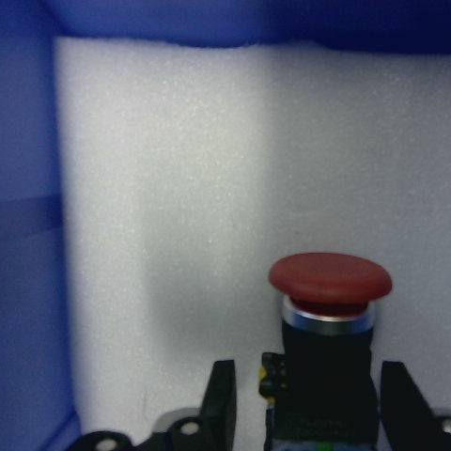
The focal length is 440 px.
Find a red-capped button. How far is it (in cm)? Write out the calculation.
Pixel: (325, 282)
Edges: (272, 283), (391, 283)
Size in the image = 391 - 272 = 119 px
True size ≈ 3.6 cm
Distance from the camera = focal length × true size / size in the image = 440 × 3.6 / 119 = 13.3 cm
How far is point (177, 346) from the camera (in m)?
0.163
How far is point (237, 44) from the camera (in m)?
0.148
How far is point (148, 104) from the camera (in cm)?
15.0
